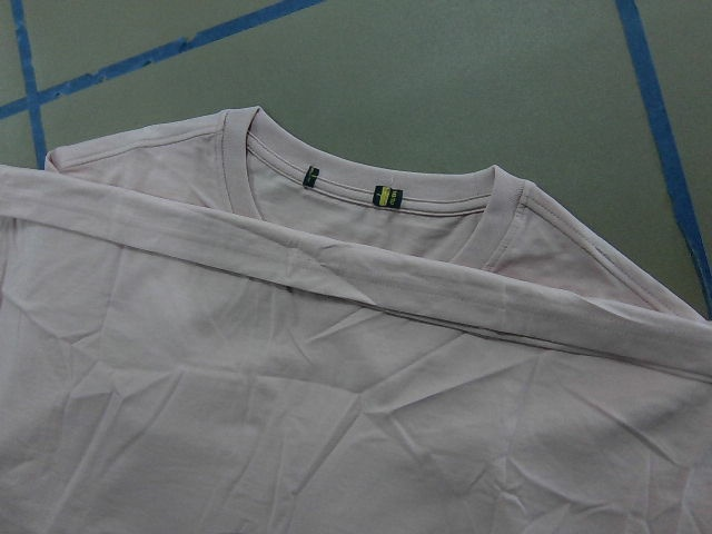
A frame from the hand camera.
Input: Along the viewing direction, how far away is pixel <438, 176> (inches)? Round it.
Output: 12
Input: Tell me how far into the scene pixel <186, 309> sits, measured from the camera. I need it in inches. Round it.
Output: 13
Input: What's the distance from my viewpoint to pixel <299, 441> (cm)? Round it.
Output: 32
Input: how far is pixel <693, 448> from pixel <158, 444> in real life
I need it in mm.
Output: 313
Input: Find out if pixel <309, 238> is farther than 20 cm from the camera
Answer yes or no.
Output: yes
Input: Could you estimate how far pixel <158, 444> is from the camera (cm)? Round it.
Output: 34
